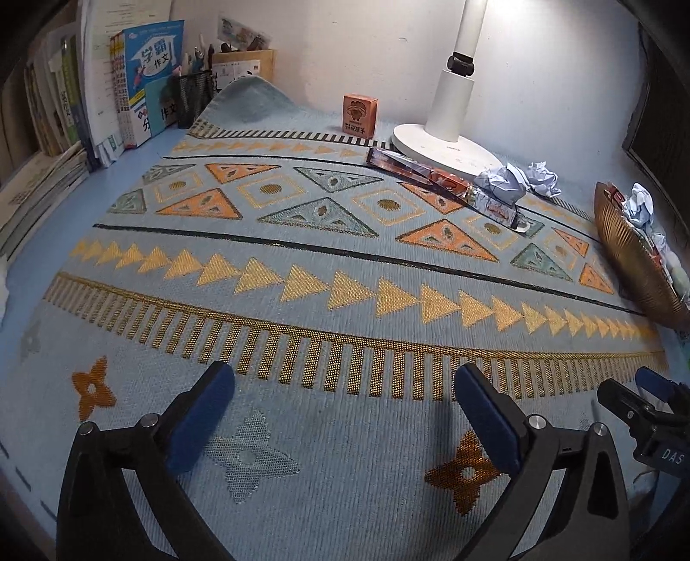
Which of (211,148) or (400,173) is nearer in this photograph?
(400,173)

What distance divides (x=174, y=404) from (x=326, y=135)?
330mm

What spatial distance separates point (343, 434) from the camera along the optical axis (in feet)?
0.337

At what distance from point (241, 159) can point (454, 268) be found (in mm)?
233

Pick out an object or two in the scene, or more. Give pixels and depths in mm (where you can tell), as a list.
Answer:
- mesh pen cup (189,99)
- small orange carton (360,115): 280 mm
- blue bench (142,151): 273 mm
- patterned mat (327,276): 156 mm
- cardboard box (243,64)

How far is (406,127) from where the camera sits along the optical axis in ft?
1.022

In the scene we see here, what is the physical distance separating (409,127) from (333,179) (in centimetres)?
18.6

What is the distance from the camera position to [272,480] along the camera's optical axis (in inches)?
3.40

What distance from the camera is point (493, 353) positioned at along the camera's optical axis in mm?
134

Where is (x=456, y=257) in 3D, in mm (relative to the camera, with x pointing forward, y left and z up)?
(180, -83, 22)

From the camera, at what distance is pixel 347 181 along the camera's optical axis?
22.8 cm

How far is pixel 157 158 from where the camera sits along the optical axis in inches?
9.85

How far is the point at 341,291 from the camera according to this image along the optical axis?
0.495 feet

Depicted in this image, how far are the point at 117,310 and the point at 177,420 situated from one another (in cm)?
11.3

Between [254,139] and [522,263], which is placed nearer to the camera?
[522,263]

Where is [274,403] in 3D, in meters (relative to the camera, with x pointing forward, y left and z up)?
(0.108, 0.030, -0.052)

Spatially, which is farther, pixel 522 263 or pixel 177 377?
pixel 522 263

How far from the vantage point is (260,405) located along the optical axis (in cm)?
10.6
